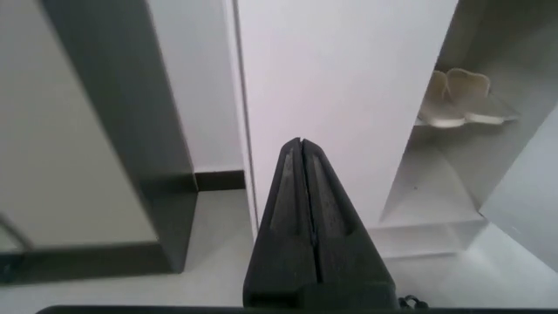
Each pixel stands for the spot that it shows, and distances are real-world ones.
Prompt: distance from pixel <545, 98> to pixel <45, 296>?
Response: Approx. 1005 millimeters

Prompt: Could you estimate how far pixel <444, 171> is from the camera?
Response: Approx. 677 millimeters

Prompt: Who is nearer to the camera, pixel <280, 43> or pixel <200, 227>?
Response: Pixel <280, 43>

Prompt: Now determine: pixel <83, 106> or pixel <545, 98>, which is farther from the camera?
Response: Pixel <545, 98>

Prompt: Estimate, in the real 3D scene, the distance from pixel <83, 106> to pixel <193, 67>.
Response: Approx. 293 millimeters

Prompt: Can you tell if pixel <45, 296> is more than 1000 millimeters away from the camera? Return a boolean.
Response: False

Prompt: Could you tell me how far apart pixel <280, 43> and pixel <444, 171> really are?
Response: Approx. 553 millimeters

